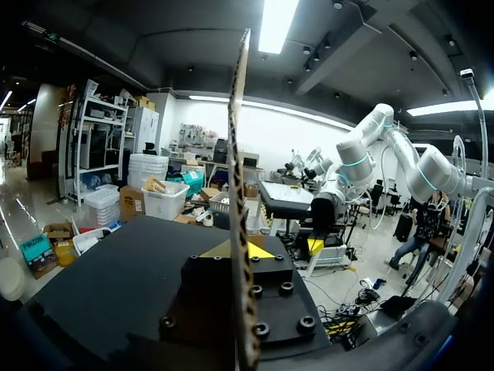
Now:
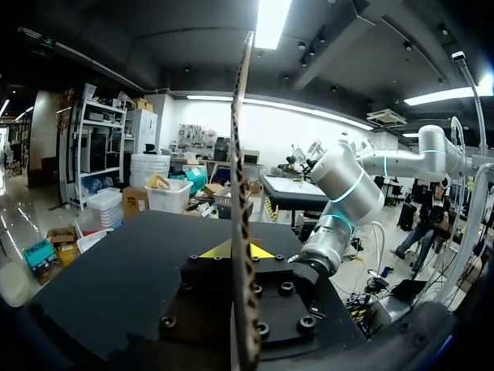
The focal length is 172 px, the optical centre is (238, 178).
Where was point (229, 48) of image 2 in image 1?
[233, 50]
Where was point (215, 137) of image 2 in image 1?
[215, 138]
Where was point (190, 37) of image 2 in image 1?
[194, 37]
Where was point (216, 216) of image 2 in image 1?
[210, 221]
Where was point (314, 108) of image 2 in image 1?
[316, 114]
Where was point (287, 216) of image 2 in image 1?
[282, 224]
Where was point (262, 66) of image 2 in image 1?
[265, 70]
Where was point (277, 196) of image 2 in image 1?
[273, 205]
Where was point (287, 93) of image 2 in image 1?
[290, 98]
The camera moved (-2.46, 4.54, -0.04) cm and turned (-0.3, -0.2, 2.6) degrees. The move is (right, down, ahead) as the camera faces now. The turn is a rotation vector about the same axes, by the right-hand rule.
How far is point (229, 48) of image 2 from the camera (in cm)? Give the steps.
Match in image 1: (233, 50)
Lens distortion: too large to triangulate
Depth by eye ≈ 294.3 cm
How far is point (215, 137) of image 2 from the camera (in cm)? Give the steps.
Match in image 1: (215, 138)
Lens distortion: small
Corrected for the turn = (215, 138) rotated by (0.3, 0.2, -2.6) degrees = (214, 138)
Disparity in x = 214 - 215 = -1 px, too small to triangulate
Depth by eye ≈ 483.2 cm
